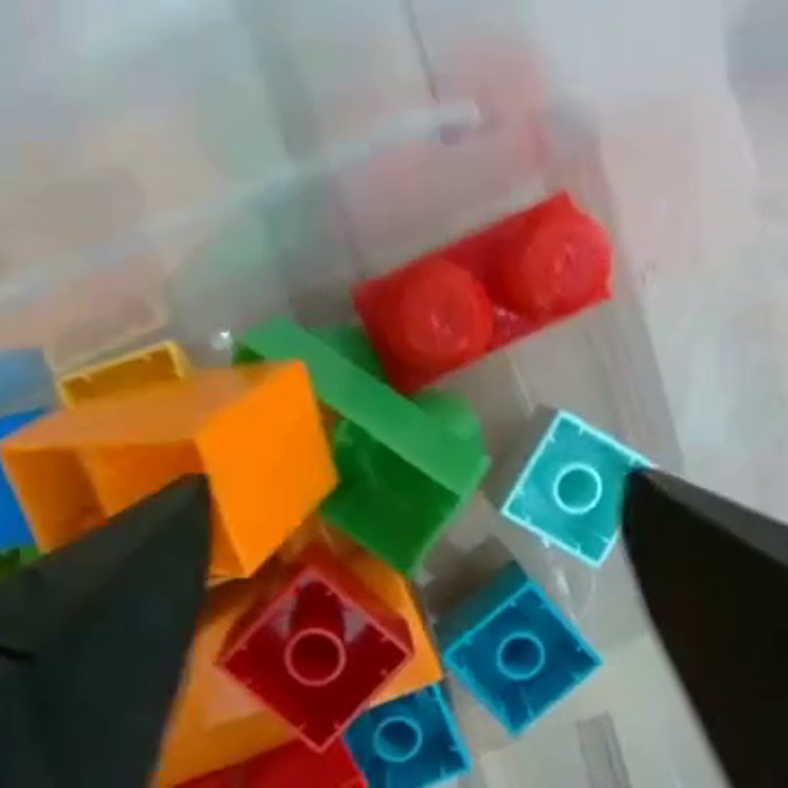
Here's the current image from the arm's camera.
How far is the small teal plastic brick at (517, 655) from the end of the gripper fingers in centimeters? Return JSON.
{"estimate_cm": 11.2}

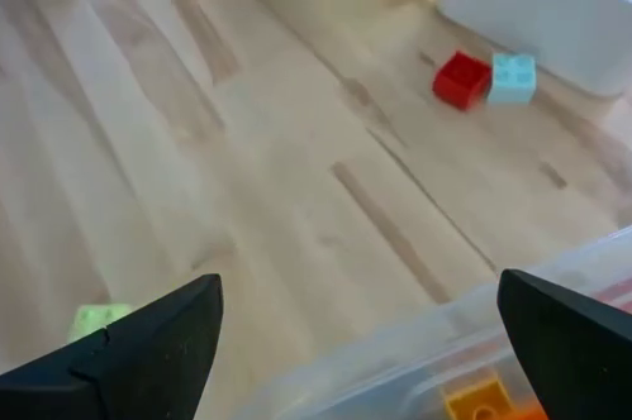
How far is the small blue brick at (513, 89) from the end of the gripper fingers in centimeters? Return JSON.
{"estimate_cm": 26.4}

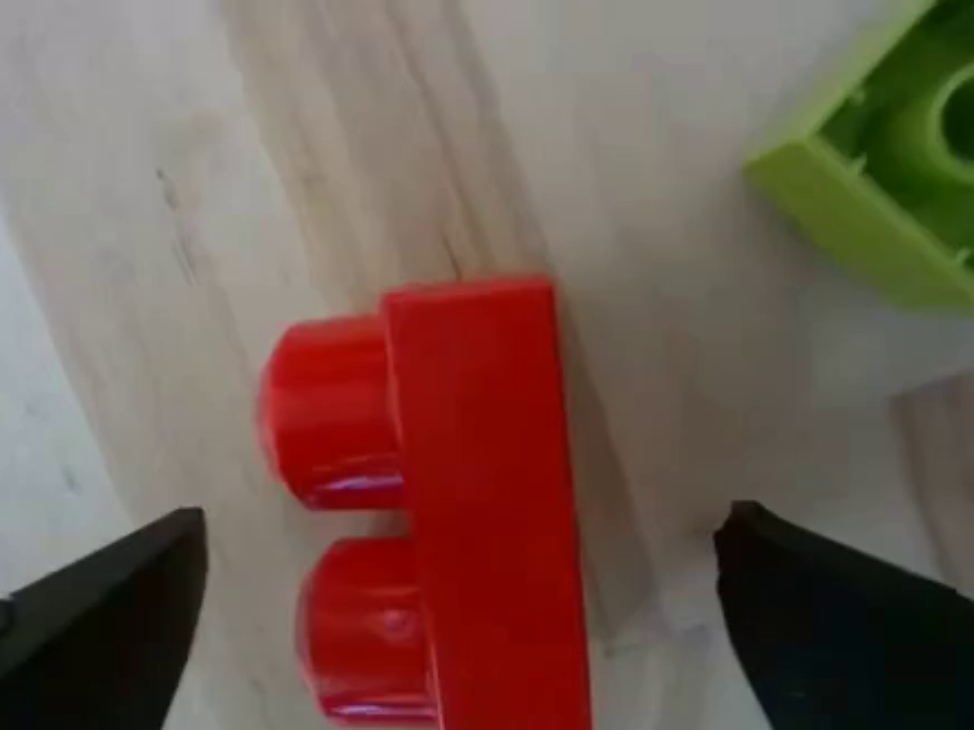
How far is the small green one-stud brick from the end of the gripper fingers in centimeters? Return JSON.
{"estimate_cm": 7.6}

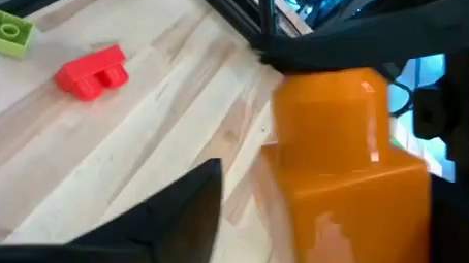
How far is the green brick at (7, 29) from the end of the gripper fingers in centimeters? Return JSON.
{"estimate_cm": 34.6}

